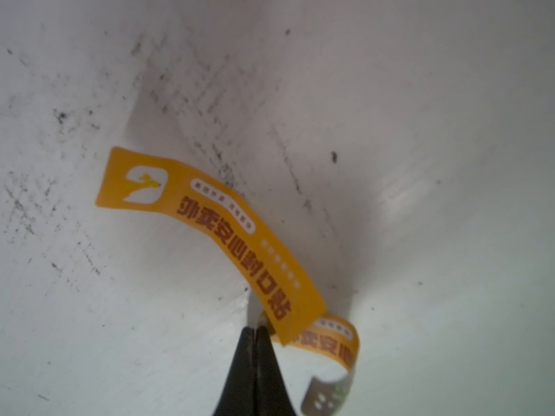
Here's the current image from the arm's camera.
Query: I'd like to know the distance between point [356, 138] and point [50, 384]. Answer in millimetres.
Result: 228mm
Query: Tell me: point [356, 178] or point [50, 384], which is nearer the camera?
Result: point [356, 178]
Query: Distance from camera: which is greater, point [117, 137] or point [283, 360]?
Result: point [283, 360]
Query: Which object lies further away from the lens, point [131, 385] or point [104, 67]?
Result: point [131, 385]
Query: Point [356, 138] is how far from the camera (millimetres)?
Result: 66mm
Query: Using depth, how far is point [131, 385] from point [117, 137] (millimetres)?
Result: 136mm
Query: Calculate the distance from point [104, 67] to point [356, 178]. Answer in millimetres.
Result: 80mm
